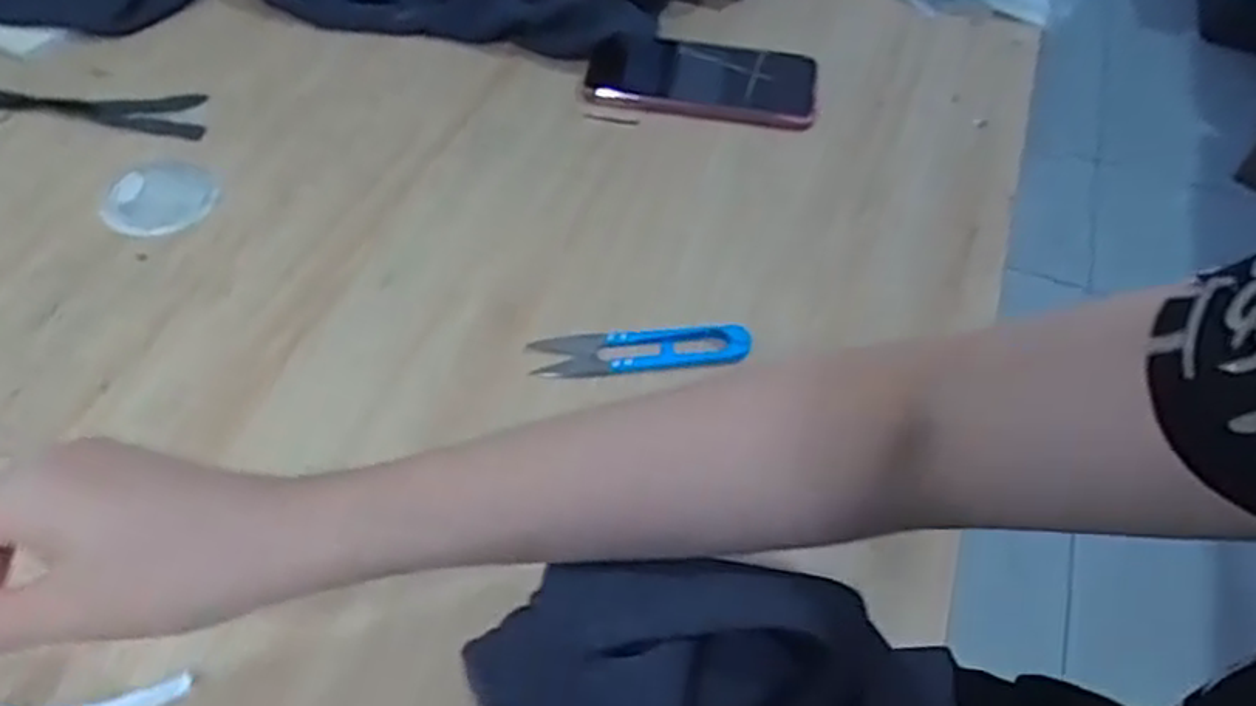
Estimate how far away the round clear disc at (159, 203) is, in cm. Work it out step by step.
Opposite edges: (99, 216), (217, 183)
Real span ≈ 7.4 cm
Span in pixels = sqrt((217 - 99)^2 + (216 - 183)^2) = 123 px
Focal length ≈ 1010 px
Distance from the camera = focal length * real span / span in pixels = 1010 * 7.4 / 123 = 60.8 cm
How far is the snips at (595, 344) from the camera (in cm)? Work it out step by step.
Opposite edges: (527, 349), (749, 331)
Real span ≈ 12.2 cm
Span in pixels = sqrt((749 - 527)^2 + (349 - 331)^2) = 223 px
Distance from the camera = focal length * real span / span in pixels = 1010 * 12.2 / 223 = 55.3 cm
